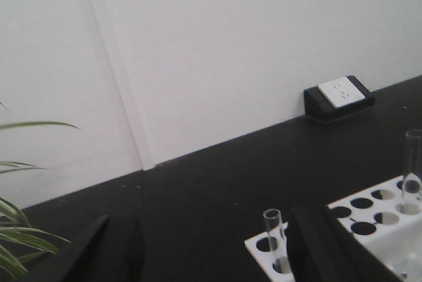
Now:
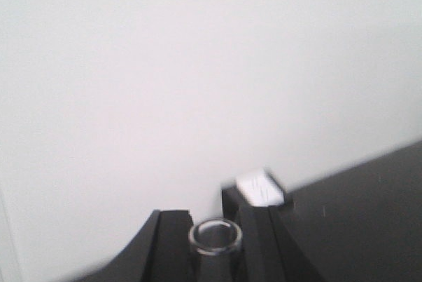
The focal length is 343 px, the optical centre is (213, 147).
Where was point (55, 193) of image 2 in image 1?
[167, 97]
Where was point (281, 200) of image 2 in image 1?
[360, 101]
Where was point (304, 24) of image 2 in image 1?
out of view
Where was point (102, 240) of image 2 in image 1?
[203, 134]
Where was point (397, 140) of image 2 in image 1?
out of view
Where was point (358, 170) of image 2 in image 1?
out of view
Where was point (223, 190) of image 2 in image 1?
[303, 94]
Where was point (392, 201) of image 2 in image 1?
out of view
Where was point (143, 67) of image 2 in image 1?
out of view
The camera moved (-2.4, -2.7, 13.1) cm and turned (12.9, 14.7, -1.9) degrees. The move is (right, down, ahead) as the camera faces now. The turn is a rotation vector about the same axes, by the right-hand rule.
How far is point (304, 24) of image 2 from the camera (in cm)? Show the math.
Match in image 1: out of view, so can't triangulate
Depth by eye ≈ 88.6 cm
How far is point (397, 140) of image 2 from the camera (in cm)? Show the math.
Match in image 1: out of view, so can't triangulate
Depth by eye ≈ 122.0 cm
